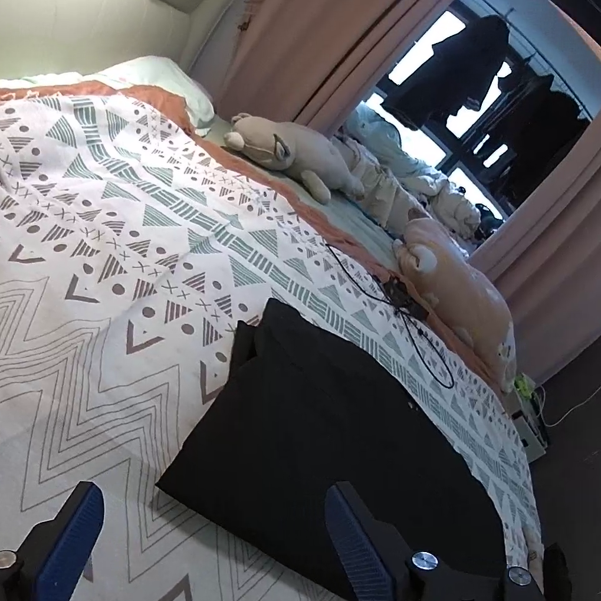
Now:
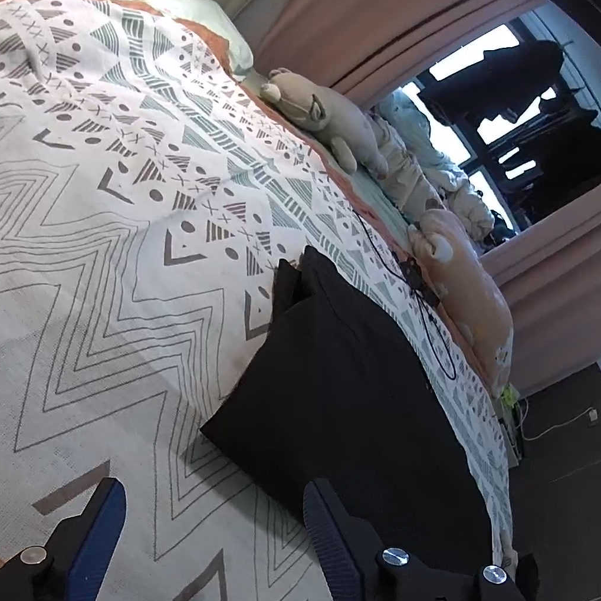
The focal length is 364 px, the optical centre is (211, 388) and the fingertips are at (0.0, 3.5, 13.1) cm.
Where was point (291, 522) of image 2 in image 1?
[251, 550]
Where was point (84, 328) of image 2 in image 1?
[62, 421]
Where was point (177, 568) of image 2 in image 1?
[147, 588]
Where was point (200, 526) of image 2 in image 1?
[166, 557]
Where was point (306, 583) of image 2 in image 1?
[271, 599]
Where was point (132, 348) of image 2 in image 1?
[100, 430]
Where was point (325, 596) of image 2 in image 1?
out of view
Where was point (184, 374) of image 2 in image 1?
[145, 443]
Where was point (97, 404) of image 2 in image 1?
[78, 474]
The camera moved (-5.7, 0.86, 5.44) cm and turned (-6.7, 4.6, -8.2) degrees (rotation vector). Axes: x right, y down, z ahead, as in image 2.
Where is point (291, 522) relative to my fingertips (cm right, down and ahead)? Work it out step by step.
In image 1: (251, 550)
Lens distortion: noticeable, but triangulation still works here
Without the rotation = (251, 550) rotated by (6.7, -4.6, 8.2) degrees = (201, 503)
Shift in x = 201 - 291 = -90 px
Pixels from centre = 201 - 211 = -10 px
Depth = (focal length * move right - pixels from centre * move ahead) / shift = (364 * (-5.7) - (-10) * 5.44) / (-90) = (-2074.8 - (-54.4)) / (-90) = -2020.4 / (-90) = 22.4 cm
Right of the camera ≈ 5.3 cm
Down from the camera ≈ 8.8 cm
Offset = (right, down, depth) - fingertips = (5.3, 8.8, 22.4) - (0.0, 3.5, 13.1) = (5.3, 5.3, 9.3) cm
Would closing now pinch that exact spot? no
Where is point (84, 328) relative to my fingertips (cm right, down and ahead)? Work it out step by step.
In image 1: (62, 421)
Lens distortion: too large to triangulate
Depth ≈ 16.9 cm
Right of the camera ≈ -6.2 cm
Down from the camera ≈ -2.9 cm
Offset = (right, down, depth) - fingertips = (-6.2, -2.9, 16.9) - (0.0, 3.5, 13.1) = (-6.2, -6.4, 3.8) cm
Would closing now pinch that exact spot? no
